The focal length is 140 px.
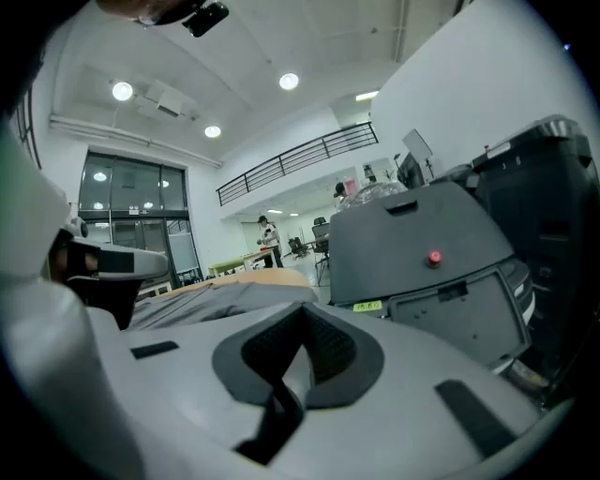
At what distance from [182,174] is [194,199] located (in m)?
1.226

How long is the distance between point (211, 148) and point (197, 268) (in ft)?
16.121

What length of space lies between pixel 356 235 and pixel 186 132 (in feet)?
21.562

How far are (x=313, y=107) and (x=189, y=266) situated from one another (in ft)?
22.526

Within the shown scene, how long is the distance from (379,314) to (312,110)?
5771 millimetres

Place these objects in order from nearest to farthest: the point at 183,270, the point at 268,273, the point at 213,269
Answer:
1. the point at 268,273
2. the point at 213,269
3. the point at 183,270

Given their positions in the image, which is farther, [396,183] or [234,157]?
[234,157]

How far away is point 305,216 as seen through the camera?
26.402 ft

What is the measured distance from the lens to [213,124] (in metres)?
3.929

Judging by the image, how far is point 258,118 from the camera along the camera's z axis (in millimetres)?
4271

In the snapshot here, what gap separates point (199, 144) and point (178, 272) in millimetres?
4853

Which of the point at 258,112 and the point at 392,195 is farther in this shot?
the point at 258,112

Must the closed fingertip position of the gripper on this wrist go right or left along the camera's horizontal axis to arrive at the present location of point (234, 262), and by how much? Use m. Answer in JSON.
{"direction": "left", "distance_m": 1.314}

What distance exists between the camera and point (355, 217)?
45.6 cm

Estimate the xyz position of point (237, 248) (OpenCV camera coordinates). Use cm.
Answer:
(-283.3, 62.0, 586.4)

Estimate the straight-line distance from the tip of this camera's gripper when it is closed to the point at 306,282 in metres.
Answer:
0.335

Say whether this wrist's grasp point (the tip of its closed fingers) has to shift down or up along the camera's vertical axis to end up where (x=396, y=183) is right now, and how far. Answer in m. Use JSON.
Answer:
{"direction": "up", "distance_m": 0.383}

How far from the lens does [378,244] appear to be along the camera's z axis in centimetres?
35.6

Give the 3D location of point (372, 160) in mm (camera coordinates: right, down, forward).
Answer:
(1895, -1999, 3345)

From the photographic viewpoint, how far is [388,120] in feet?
7.426

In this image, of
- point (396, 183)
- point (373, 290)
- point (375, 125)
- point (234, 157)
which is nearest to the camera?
point (373, 290)

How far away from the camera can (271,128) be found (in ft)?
14.324

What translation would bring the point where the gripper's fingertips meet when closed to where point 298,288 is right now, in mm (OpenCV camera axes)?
(-4, 96, 273)

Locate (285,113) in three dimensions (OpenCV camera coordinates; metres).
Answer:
(-0.593, -4.236, 4.058)

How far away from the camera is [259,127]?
4.385 m

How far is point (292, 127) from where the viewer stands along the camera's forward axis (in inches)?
165.23

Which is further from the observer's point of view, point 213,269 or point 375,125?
point 375,125
